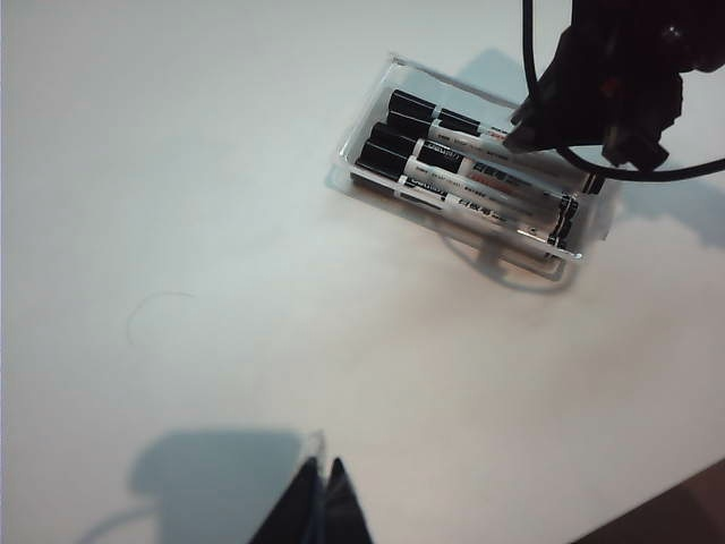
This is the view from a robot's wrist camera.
How far away does the surface at 440,365 sit from the point where this was shot?
A. 0.30 m B. 0.19 m

A. 0.30 m

What's the spatial distance between the surface at 282,467 and the surface at 392,235?
A. 0.27 m B. 0.15 m C. 0.88 m D. 0.49 m

B. 0.15 m

Checking: how far is the surface at 22,302 from my camera right now?
A. 0.16 m B. 1.02 m C. 0.30 m D. 0.55 m

C. 0.30 m

Identify whichever of the surface at 282,467 and the surface at 113,235 lies farther from the camera.
A. the surface at 113,235 B. the surface at 282,467

A. the surface at 113,235

how far between the surface at 262,126 and the surface at 22,302
A. 0.67 m B. 0.35 m C. 0.18 m D. 0.10 m

C. 0.18 m

I need the depth offset of the surface at 262,126 relative to the surface at 636,351, please.
A. 0.17 m B. 0.11 m C. 0.07 m D. 0.05 m

D. 0.05 m

Give me the depth of the surface at 392,235.
A. 0.33 m B. 0.16 m

A. 0.33 m

